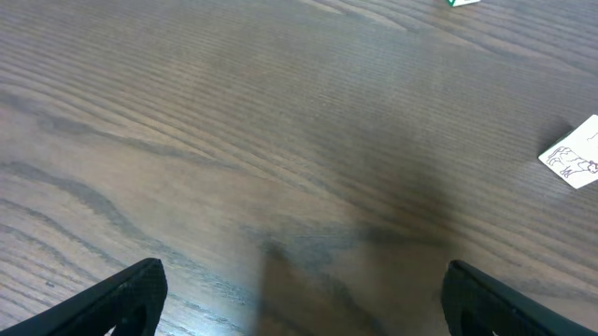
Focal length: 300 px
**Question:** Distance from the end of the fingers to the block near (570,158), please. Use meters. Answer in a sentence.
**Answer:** The gap between the jaw tips and the block near (570,158) is about 0.205 m.

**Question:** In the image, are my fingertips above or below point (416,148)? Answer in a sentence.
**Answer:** The fingertips appear below point (416,148) in the image.

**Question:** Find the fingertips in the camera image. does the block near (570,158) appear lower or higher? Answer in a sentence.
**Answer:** In the camera image, the block near (570,158) appears higher than the fingertips.

